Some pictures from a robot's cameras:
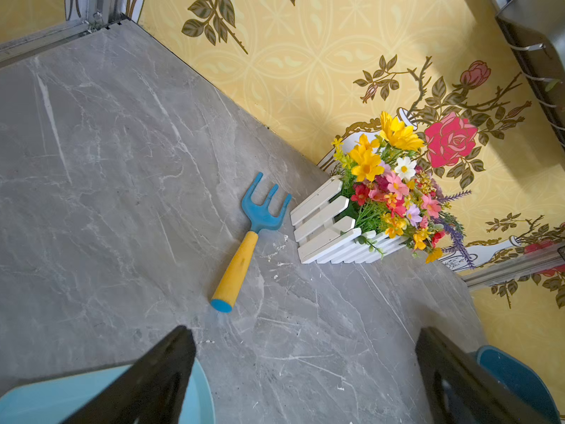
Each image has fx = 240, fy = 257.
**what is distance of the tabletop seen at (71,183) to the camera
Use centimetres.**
The depth is 25.5 cm.

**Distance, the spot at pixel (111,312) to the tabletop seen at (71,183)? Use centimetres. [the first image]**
Straight line: 12.8 cm.

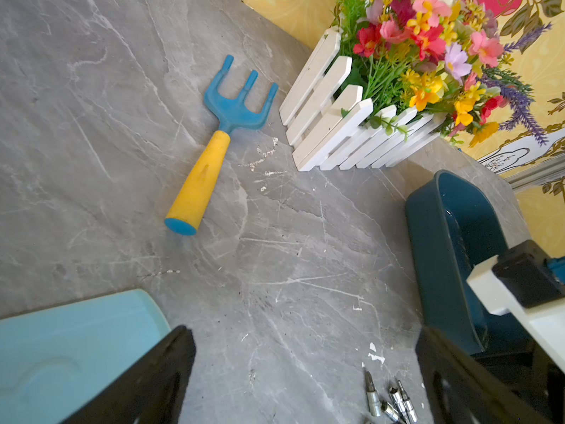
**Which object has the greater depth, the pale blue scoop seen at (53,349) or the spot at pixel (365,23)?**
The spot at pixel (365,23), it's more distant.

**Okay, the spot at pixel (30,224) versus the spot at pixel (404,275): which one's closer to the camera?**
The spot at pixel (30,224) is closer.

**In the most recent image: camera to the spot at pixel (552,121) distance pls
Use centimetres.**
It's 50.5 cm away.

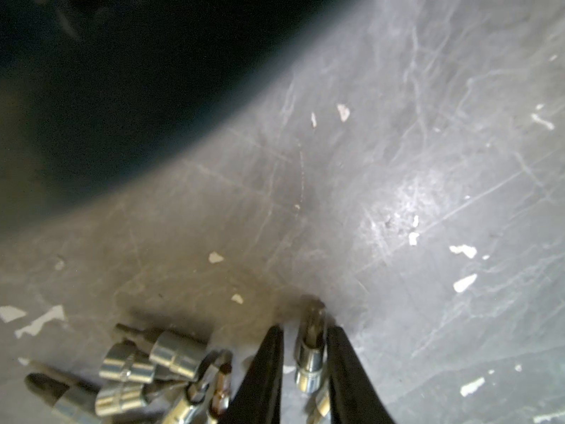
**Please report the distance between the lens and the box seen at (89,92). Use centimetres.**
Around 7.5 cm.

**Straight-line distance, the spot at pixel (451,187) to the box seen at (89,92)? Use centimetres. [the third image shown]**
I'd say 12.0 cm.

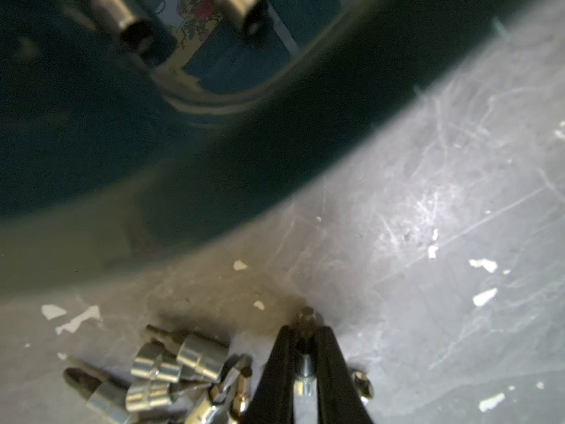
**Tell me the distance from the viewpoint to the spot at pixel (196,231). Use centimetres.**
It's about 9.2 cm away.

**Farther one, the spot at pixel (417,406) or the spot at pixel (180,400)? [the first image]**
The spot at pixel (417,406).

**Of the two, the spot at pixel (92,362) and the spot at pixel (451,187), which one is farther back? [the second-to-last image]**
It's the spot at pixel (92,362).

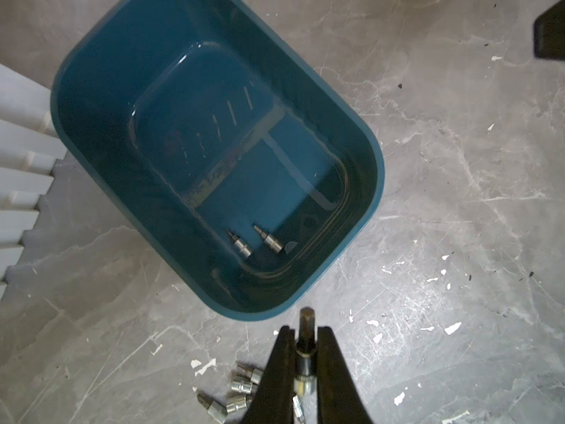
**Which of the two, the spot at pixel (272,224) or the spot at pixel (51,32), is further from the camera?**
Probably the spot at pixel (51,32).

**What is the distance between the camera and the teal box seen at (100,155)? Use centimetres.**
The camera is 20.3 cm from the teal box seen at (100,155).

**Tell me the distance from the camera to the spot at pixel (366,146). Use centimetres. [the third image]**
About 7.7 cm from the camera.

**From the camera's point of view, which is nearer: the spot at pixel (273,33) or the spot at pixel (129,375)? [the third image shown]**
The spot at pixel (273,33).

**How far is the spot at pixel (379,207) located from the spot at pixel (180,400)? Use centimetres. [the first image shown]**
About 28.1 cm apart.

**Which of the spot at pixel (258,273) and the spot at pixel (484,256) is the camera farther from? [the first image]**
The spot at pixel (484,256), I'd say.

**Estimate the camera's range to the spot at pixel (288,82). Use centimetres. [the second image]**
I'd say 34.7 cm.

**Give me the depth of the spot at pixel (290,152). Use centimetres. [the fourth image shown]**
It's about 8.0 cm away.

